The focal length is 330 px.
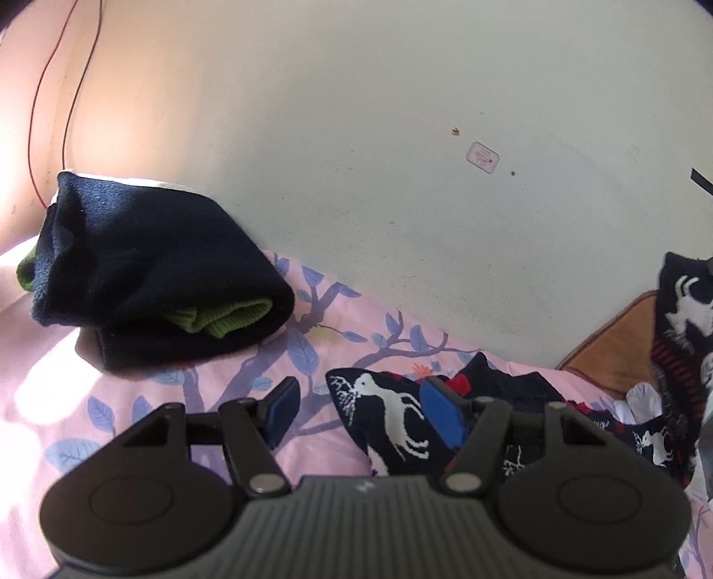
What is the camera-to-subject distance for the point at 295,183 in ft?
1.087

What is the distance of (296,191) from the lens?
0.336 m

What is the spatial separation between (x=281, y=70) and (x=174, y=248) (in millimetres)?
210

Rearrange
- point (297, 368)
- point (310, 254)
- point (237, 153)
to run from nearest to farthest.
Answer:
point (297, 368)
point (237, 153)
point (310, 254)

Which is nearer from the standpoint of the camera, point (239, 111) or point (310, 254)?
point (239, 111)

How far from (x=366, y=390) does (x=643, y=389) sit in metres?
0.501

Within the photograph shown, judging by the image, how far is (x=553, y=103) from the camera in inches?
10.54

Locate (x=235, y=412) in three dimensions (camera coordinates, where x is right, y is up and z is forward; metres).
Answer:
(-0.039, -0.032, 0.091)

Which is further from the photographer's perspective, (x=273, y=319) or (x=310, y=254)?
(x=310, y=254)

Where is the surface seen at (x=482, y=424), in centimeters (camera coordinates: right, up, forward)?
(3.2, -3.3, 8.3)

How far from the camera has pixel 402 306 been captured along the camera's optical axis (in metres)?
0.400

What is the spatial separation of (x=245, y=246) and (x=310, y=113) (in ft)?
0.506

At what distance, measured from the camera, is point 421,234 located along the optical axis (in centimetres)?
35.6

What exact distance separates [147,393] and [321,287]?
0.227 metres

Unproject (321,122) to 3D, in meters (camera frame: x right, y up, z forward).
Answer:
(-0.045, 0.186, 0.298)

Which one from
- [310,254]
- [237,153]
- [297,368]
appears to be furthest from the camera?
[310,254]

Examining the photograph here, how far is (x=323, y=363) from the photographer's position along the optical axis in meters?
0.272

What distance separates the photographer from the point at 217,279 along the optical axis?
0.219 meters

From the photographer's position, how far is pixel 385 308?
38.7 cm

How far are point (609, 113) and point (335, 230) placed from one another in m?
0.365

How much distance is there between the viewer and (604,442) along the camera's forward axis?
0.064 m

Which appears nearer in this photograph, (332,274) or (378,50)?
(378,50)

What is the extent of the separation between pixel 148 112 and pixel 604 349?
27.68 inches
